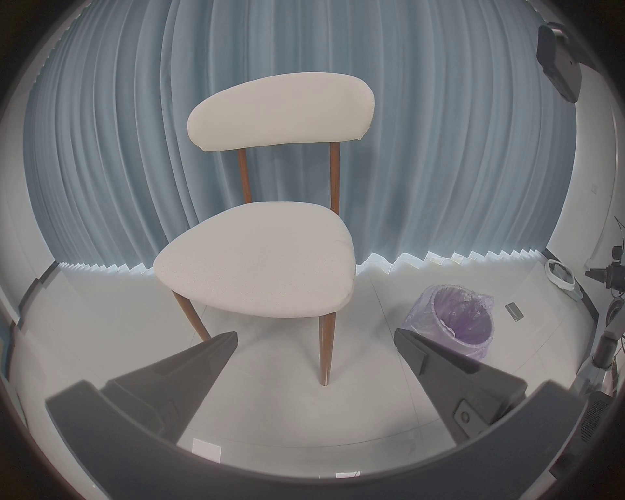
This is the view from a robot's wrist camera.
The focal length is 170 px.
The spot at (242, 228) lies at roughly 36.6 cm from the camera.
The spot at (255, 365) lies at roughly 49.8 cm from the camera.
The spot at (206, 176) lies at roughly 59.4 cm from the camera.
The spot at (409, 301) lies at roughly 70.5 cm from the camera.
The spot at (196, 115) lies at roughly 30.9 cm from the camera.
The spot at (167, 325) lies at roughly 57.9 cm from the camera.
